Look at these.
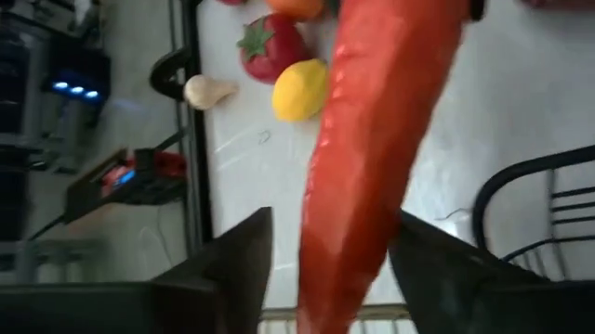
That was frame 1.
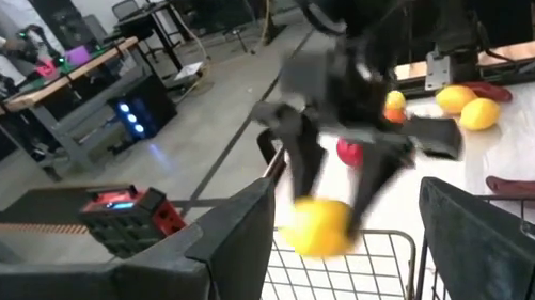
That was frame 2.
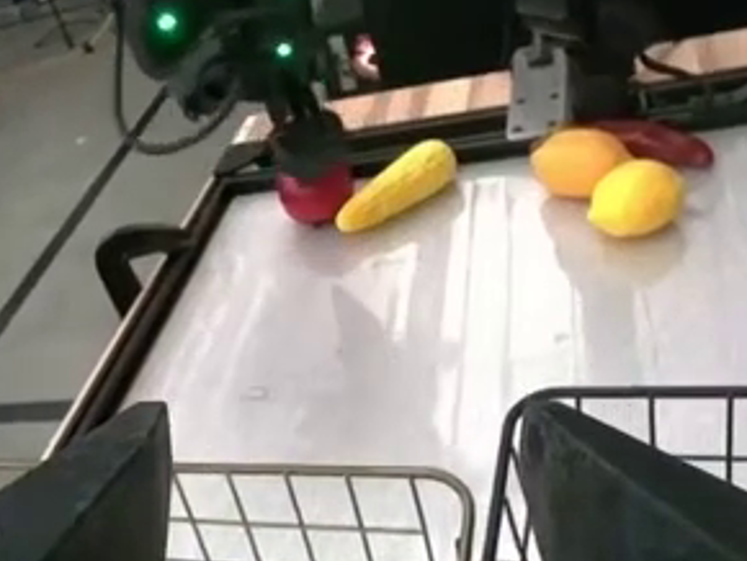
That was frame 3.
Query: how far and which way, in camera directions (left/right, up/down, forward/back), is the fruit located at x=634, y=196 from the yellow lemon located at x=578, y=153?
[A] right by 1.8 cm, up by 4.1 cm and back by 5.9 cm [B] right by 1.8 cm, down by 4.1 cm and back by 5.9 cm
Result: B
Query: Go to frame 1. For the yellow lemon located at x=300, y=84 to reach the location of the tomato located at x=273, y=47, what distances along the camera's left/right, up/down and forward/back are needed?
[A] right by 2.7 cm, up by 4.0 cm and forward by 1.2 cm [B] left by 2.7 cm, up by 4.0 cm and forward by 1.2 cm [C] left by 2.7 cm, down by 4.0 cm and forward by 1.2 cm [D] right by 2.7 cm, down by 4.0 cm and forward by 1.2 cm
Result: B
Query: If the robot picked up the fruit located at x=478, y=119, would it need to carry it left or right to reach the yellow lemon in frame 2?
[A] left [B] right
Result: A
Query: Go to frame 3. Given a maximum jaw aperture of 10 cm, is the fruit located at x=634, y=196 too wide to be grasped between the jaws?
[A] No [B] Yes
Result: A
